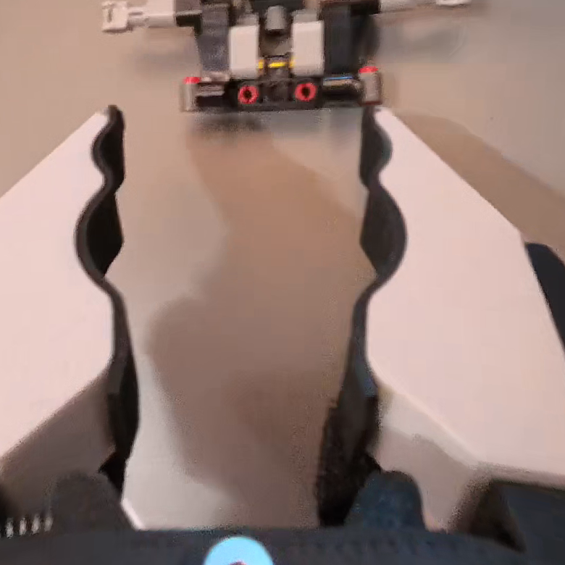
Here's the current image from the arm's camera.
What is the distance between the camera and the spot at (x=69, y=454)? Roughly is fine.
roughly 7 cm
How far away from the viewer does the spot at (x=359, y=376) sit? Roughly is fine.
roughly 8 cm
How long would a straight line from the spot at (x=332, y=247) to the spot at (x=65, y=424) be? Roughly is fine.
roughly 11 cm
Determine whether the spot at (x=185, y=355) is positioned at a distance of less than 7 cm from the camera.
no
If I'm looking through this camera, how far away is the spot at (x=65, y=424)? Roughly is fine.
roughly 7 cm
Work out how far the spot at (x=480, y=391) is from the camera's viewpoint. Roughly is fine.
roughly 7 cm
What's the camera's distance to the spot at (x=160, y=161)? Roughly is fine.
roughly 17 cm
